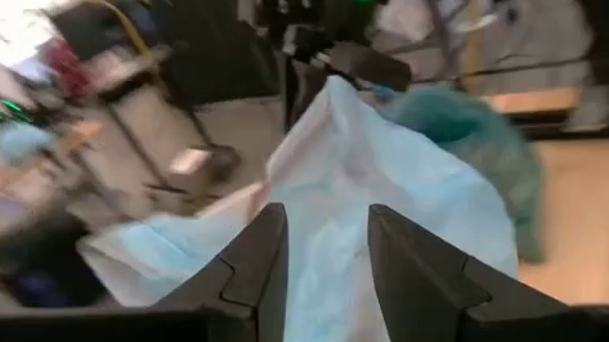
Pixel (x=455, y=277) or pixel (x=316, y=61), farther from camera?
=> Pixel (x=316, y=61).
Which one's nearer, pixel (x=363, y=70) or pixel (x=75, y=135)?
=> Pixel (x=363, y=70).
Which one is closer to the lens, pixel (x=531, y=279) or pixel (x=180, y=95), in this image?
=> Pixel (x=531, y=279).
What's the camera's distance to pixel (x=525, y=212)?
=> 554 millimetres.
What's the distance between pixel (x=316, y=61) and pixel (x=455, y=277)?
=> 266 millimetres.
